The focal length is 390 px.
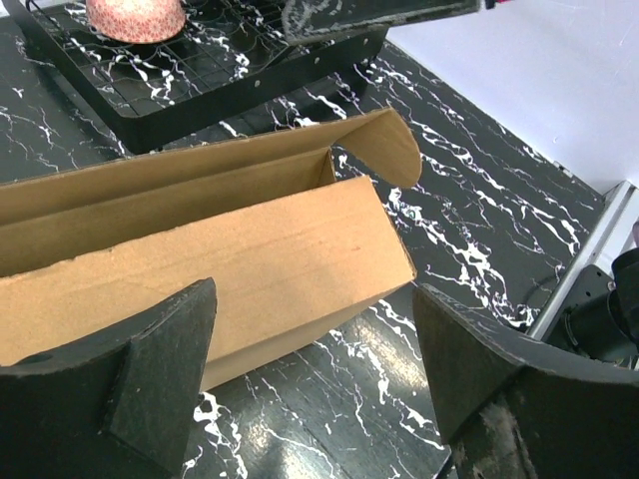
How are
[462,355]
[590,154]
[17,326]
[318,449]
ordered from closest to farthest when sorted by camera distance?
[462,355]
[17,326]
[318,449]
[590,154]

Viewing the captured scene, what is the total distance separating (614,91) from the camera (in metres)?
0.54

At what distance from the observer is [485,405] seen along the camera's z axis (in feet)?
0.30

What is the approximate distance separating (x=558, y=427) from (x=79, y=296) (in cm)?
16.5

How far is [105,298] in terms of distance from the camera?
0.516 feet

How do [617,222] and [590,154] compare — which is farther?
[590,154]

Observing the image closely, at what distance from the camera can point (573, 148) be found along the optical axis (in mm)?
608

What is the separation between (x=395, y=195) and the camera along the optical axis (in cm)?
47.1

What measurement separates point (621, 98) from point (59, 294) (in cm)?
68.3

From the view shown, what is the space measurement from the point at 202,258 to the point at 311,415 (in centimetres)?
20.9

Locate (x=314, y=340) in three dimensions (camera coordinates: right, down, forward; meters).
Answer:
(-0.006, 0.086, 0.343)

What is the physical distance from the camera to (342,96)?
54.5 cm

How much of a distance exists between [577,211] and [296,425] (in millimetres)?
473

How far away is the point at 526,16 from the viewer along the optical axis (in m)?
0.55

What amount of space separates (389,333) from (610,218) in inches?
15.56

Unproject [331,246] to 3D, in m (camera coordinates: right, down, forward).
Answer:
(0.005, 0.002, 0.189)

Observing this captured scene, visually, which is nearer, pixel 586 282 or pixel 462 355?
pixel 462 355

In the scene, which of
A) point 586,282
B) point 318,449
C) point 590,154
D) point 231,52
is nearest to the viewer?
point 318,449

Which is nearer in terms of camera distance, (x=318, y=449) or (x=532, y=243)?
(x=318, y=449)

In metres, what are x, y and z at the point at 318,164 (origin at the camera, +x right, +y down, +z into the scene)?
(-0.002, -0.047, 0.231)

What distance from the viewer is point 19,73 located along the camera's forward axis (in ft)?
1.44

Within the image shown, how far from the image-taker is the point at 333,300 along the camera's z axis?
0.18 metres

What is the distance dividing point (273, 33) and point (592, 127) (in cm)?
50.0
